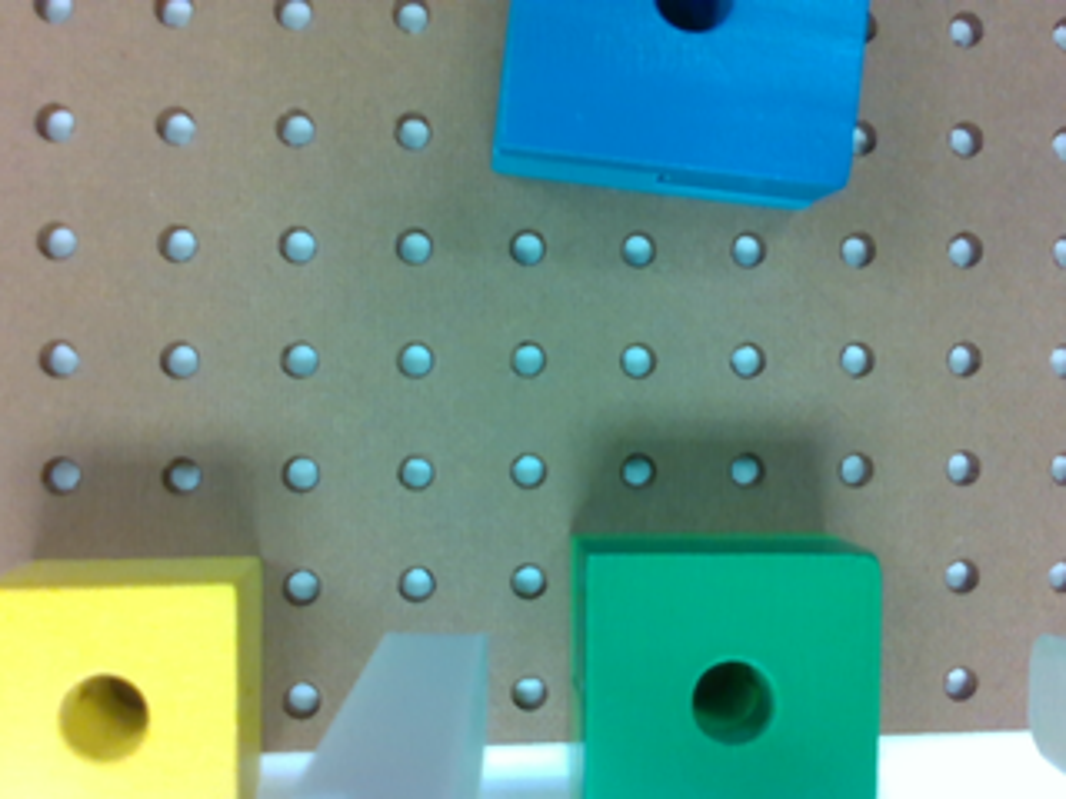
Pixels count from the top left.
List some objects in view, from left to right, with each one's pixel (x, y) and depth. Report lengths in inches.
- yellow block: [121, 680], 8.8 in
- green block: [707, 667], 8.1 in
- blue block: [741, 101], 8.0 in

